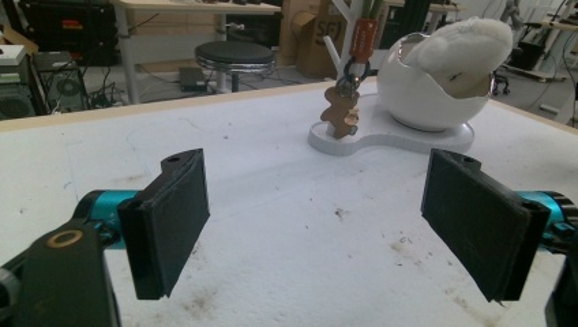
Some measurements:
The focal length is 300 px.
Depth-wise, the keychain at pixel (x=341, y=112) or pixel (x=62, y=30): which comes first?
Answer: the keychain at pixel (x=341, y=112)
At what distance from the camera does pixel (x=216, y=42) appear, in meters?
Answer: 1.199m
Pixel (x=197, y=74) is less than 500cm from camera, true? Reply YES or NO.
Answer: YES
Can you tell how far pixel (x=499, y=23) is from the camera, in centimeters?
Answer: 30.9cm
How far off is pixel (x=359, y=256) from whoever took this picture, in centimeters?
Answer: 21.0cm
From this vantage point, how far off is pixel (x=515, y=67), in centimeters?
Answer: 375.1cm
